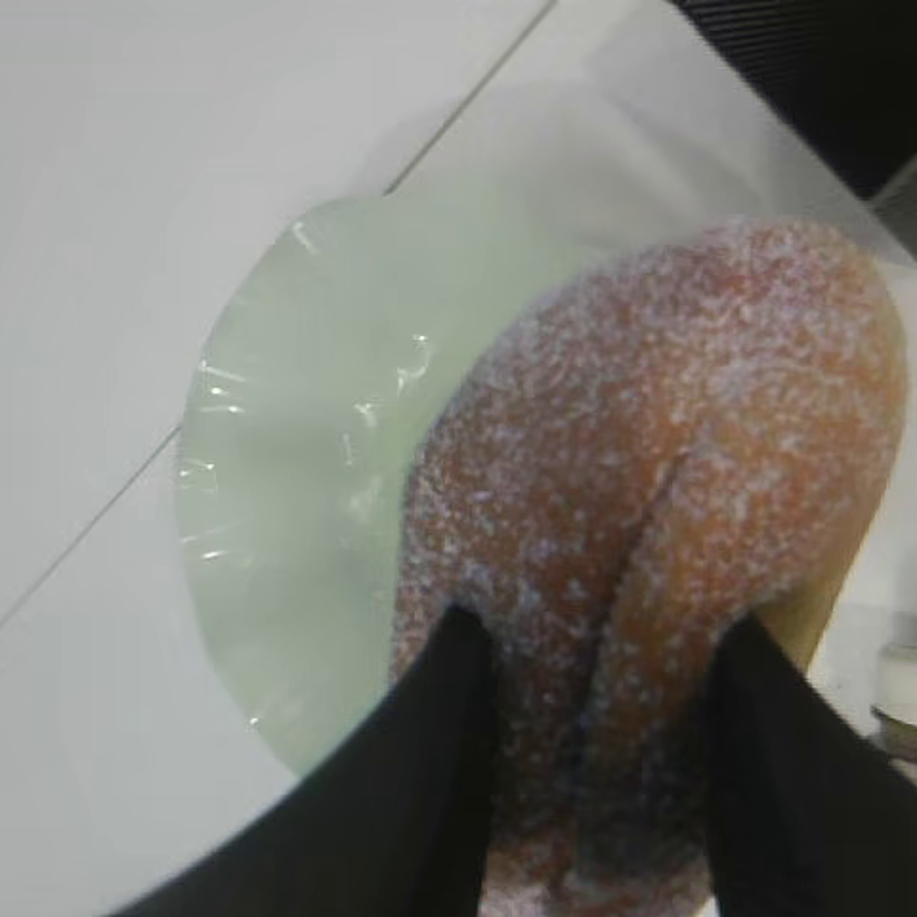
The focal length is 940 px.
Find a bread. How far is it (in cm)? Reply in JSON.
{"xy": [660, 463], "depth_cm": 10.0}
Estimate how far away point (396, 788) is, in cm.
7.8
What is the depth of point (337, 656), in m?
0.353
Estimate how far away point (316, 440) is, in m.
0.364
